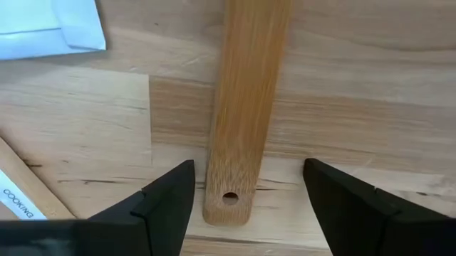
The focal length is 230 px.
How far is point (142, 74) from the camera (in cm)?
8.7
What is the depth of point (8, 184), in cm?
10.2
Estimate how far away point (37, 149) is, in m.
0.103
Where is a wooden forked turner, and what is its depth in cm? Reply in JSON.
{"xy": [257, 18], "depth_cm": 7.2}
